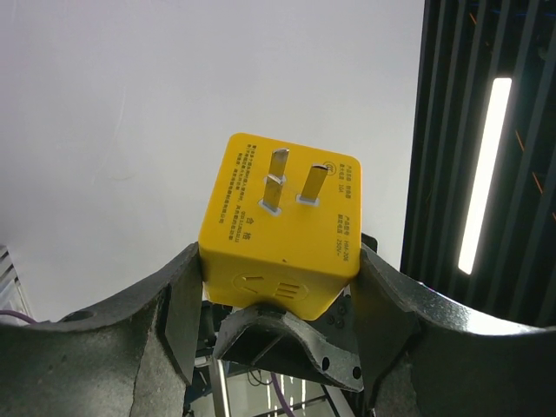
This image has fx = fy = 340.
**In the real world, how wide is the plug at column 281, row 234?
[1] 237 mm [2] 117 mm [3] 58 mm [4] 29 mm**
[3]

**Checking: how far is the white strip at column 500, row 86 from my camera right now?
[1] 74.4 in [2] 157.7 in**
[1]

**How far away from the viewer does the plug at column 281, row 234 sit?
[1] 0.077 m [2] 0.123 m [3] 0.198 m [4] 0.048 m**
[2]

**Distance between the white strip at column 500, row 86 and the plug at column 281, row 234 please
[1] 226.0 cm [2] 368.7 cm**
[1]

